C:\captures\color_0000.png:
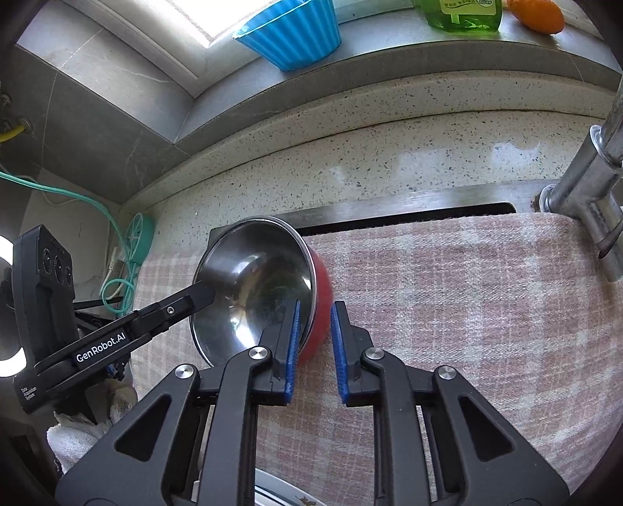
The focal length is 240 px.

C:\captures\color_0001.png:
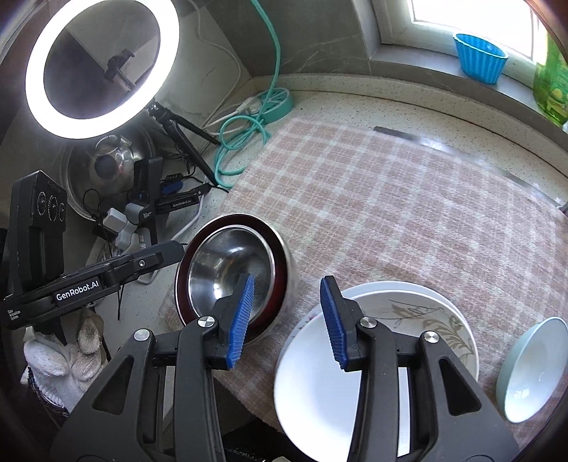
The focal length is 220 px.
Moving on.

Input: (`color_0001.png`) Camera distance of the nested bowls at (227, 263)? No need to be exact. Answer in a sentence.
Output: The nested bowls at (227, 263) sits 0.25 meters from the camera.
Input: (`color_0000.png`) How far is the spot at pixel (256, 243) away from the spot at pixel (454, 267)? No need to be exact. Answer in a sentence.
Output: The distance from the spot at pixel (256, 243) to the spot at pixel (454, 267) is 0.14 meters.
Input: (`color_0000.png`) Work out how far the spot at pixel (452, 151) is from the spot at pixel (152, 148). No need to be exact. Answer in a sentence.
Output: The spot at pixel (452, 151) and the spot at pixel (152, 148) sit about 0.40 meters from each other.
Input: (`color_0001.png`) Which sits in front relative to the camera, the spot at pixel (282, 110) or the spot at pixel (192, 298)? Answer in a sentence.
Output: Looking at the spot at pixel (282, 110) and the spot at pixel (192, 298), the camera sits closer to the spot at pixel (192, 298).
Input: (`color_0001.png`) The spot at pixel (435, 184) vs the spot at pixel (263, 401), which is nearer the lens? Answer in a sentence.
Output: Of the spot at pixel (435, 184) and the spot at pixel (263, 401), nearest the camera position is the spot at pixel (263, 401).
